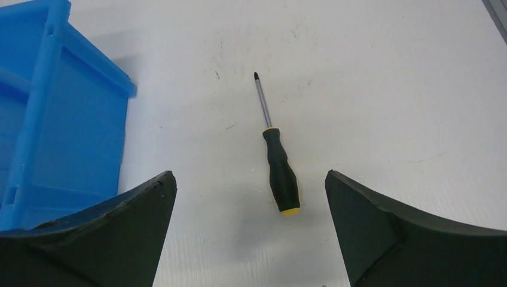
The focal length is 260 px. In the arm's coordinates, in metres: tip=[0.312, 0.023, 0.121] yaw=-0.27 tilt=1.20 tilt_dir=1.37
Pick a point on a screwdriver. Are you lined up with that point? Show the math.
Screwdriver: at (282, 176)
Where the gripper would land if lowered straight down: (273, 197)
Offset right in the picture ≈ 0.009 m
Offset up in the picture ≈ 0.018 m
Picture right, in the arm's axes = (cos(yaw), sin(yaw)) = (cos(-0.27), sin(-0.27)) = (0.964, -0.267)
Picture up, in the arm's axes = (-sin(yaw), cos(yaw)) = (0.267, 0.964)
Move = offset right * picture right + offset up * picture up = 0.009 * (0.964, -0.267) + 0.018 * (0.267, 0.964) = (0.013, 0.015) m
Target = tip + move = (0.312, 0.023) + (0.013, 0.015) = (0.325, 0.038) m
Distance to move = sqrt(0.013^2 + 0.015^2) = 0.01985 m
Lined up (within 0.02 m)? 0.01985 < 0.02, so yes
